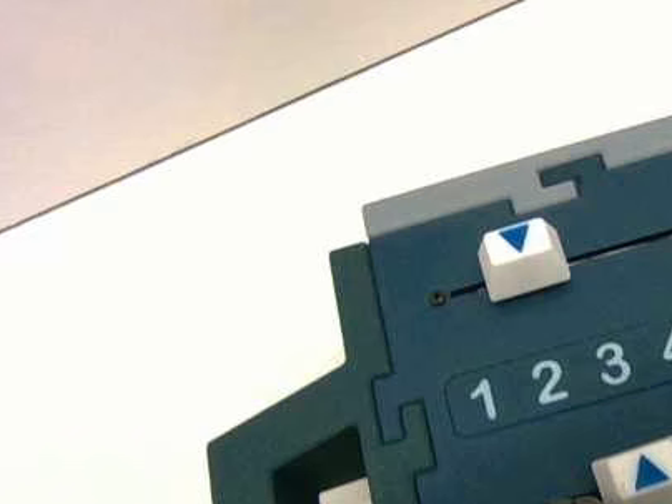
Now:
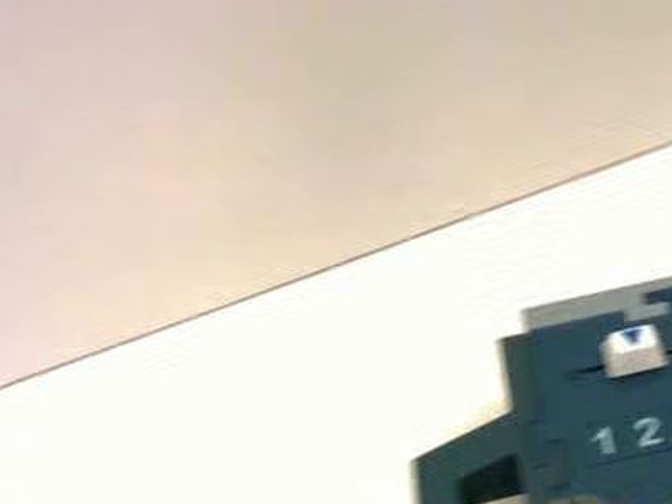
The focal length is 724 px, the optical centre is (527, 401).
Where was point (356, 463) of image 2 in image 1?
[195, 426]
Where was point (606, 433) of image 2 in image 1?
[486, 386]
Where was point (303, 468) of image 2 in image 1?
[126, 436]
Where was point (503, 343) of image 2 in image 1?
[333, 258]
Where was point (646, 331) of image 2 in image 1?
[537, 228]
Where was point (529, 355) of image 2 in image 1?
[372, 274]
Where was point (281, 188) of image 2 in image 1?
[42, 51]
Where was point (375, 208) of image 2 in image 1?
[191, 77]
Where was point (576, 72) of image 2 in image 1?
out of view
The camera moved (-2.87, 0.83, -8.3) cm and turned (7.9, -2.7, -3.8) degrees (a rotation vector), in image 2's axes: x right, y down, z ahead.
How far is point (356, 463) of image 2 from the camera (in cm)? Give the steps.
Match in image 1: (195, 426)
Lens distortion: small
With the camera's turn undone = (195, 426) rotated by (-7.9, 2.7, 3.8) degrees = (228, 505)
Shift in x = 228 - 356 = -128 px
Pixels from centre = 228 - 527 = -299 px
Depth = (focal length × move right - pixels from centre × move ahead) / shift = (724 × (-2.87) - (-299) × (-8.3)) / (-128) = (-2077.88 - 2481.7) / (-128) = -4559.58 / (-128) = 35.6 cm
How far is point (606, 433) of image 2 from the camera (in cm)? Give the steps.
Match in image 1: (486, 386)
Lens distortion: small
With the camera's turn undone = (486, 386) rotated by (-7.9, 2.7, 3.8) degrees = (518, 485)
Shift in x = 518 - 606 = -88 px
Pixels from centre = 518 - 527 = -9 px
Depth = (focal length × move right - pixels from centre × move ahead) / shift = (724 × (-2.87) - (-9) × (-8.3)) / (-88) = (-2077.88 - 74.7) / (-88) = -2152.58 / (-88) = 24.5 cm
